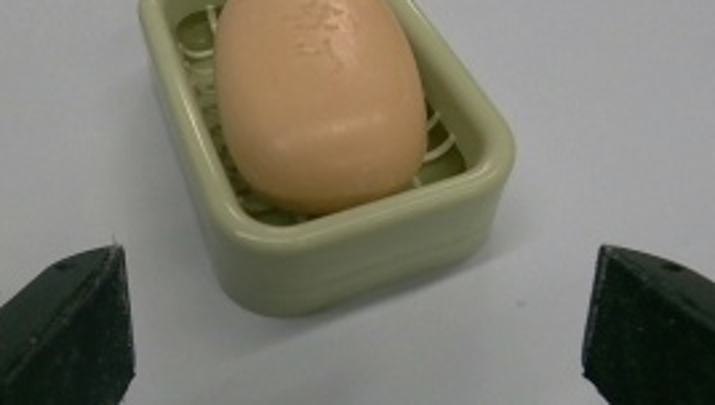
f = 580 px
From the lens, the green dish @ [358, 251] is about 14.8 cm away.
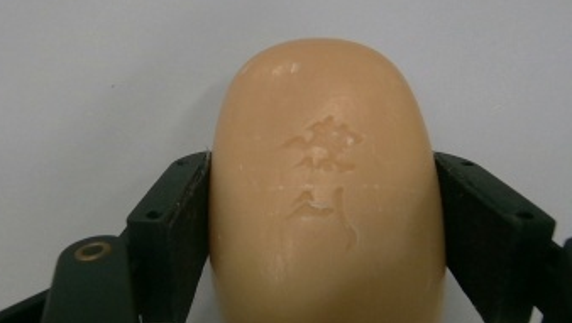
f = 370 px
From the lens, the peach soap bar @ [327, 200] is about 7.7 cm away.
